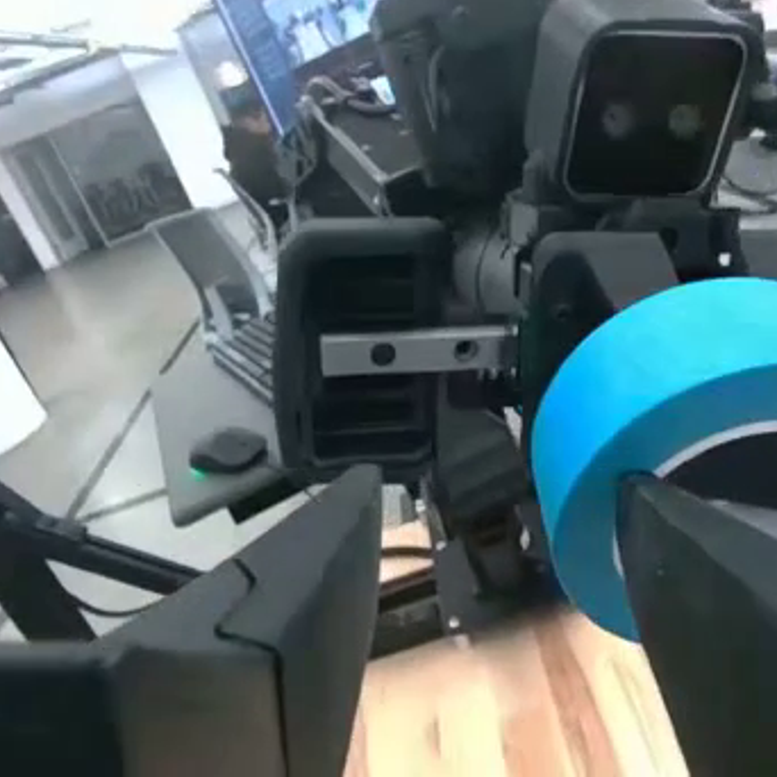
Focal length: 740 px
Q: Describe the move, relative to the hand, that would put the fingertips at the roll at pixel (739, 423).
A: 3 centimetres right; 1 centimetre up; 0 centimetres back.
